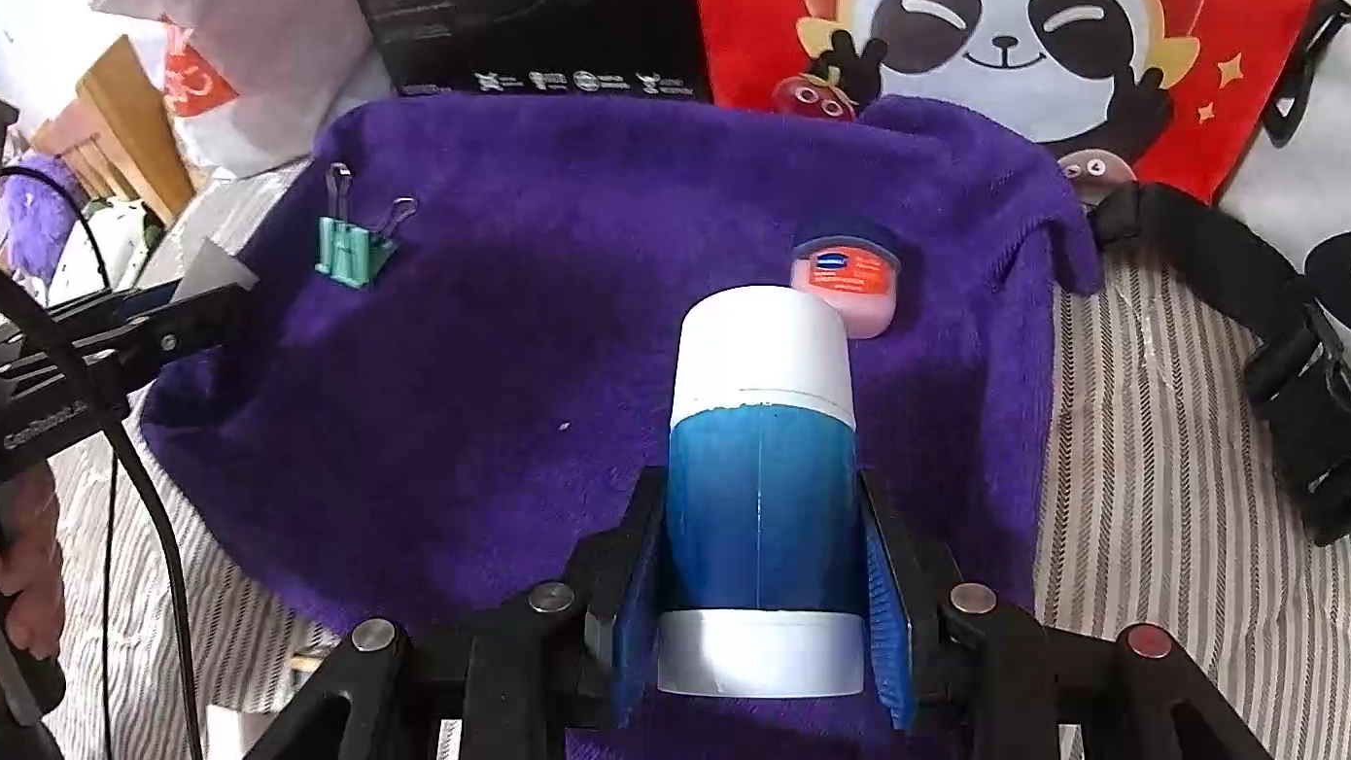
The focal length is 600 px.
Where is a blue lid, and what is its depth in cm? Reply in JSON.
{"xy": [848, 232], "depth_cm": 19.0}
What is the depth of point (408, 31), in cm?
25.5
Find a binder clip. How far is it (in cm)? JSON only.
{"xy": [350, 246], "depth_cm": 21.6}
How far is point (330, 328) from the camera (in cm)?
21.1
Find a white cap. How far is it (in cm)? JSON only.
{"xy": [764, 352], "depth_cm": 10.7}
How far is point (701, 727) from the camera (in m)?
0.128
